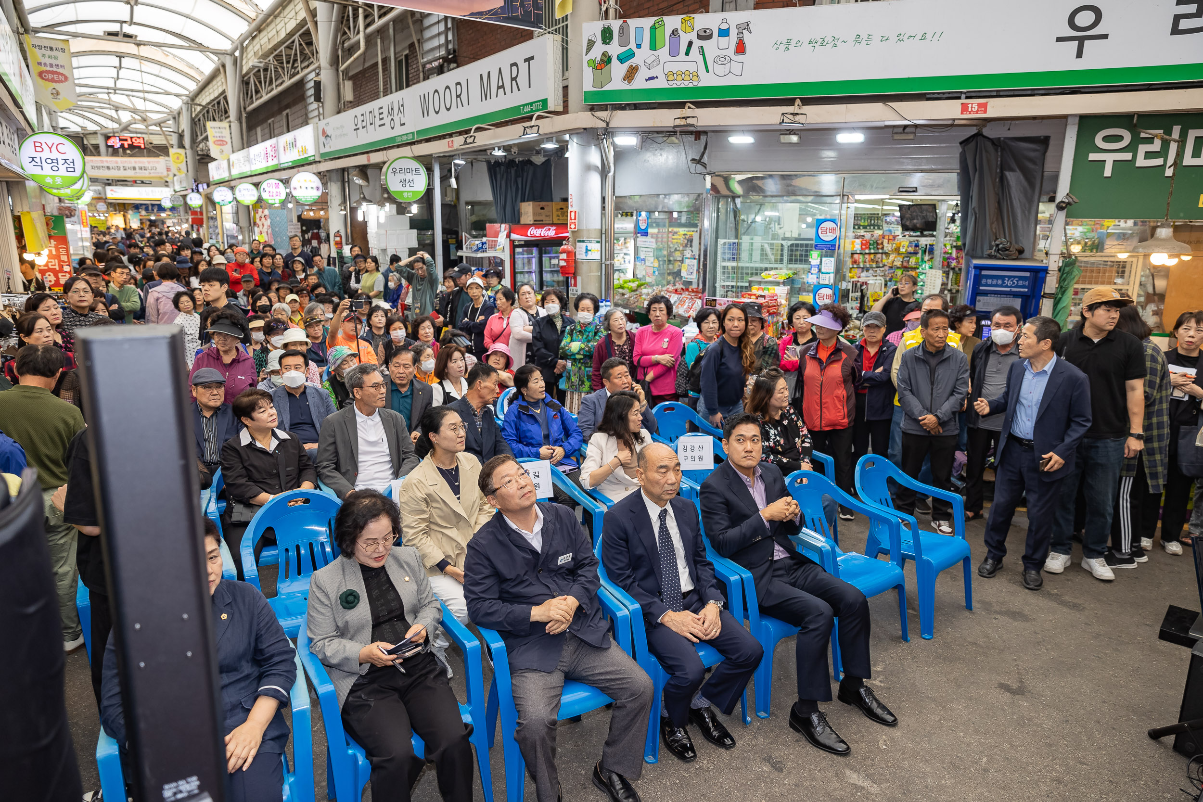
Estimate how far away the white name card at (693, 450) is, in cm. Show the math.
Edges: (676, 452), (713, 452)
Actual span ≈ 24.0 cm
Span in pixels = 713 - 676 = 37 px
Focal length ≈ 710 px
Depth = focal length · actual span / span in pixels = 710 · 24.0 / 37 = 460.5 cm
